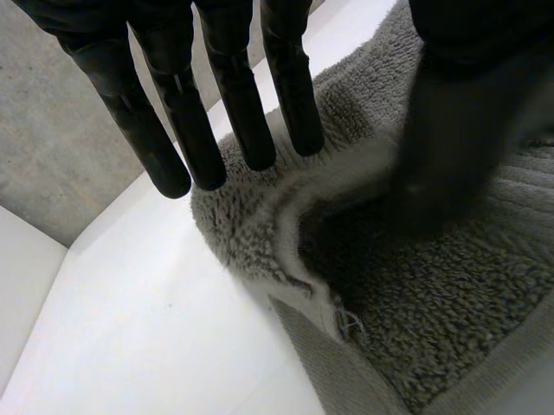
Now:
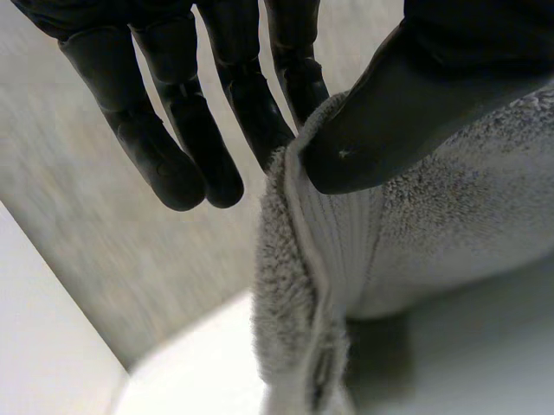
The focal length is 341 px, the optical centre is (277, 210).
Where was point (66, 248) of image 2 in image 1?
out of view
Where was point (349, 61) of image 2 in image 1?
out of view
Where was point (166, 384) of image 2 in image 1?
[100, 244]
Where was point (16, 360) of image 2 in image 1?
out of view
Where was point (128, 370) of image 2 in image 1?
[68, 247]
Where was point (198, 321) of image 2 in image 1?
[131, 181]
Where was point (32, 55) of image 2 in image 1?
out of view
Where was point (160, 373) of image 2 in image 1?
[95, 237]
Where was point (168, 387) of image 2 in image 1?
[101, 246]
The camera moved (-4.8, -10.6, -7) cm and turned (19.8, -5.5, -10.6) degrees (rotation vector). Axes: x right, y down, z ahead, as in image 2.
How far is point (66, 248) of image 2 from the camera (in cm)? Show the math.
Match in image 1: out of view, so can't triangulate
Depth by eye ≈ 62.5 cm
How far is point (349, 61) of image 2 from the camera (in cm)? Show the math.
Match in image 1: out of view, so can't triangulate
Depth by eye ≈ 70.5 cm
